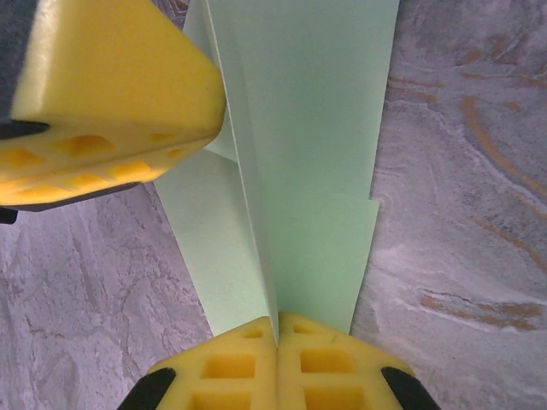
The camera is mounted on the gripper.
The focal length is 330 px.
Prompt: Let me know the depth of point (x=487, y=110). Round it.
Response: 8 cm.

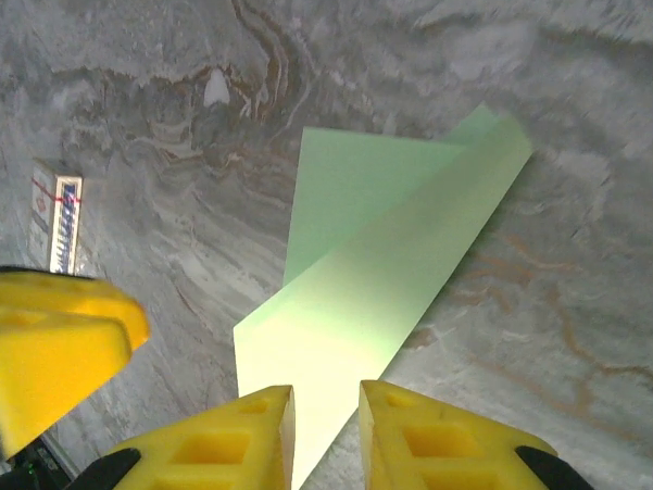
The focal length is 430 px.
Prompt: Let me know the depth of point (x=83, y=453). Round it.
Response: 35 cm.

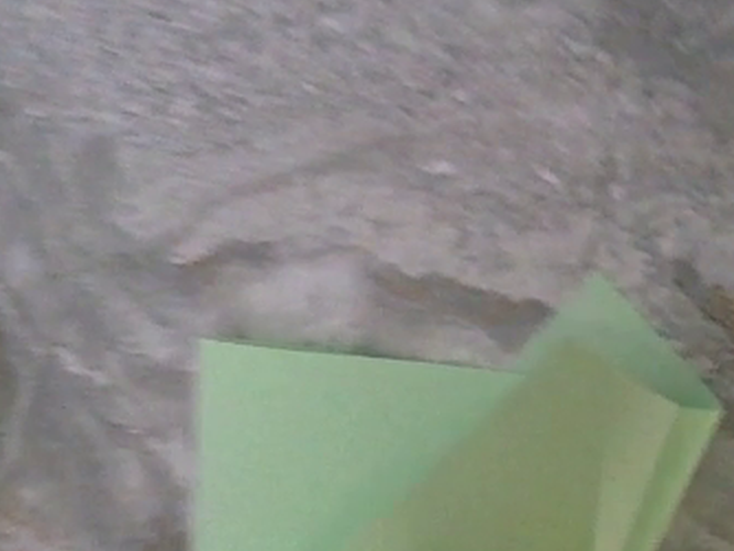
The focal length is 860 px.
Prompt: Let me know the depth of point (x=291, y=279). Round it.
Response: 13 cm.

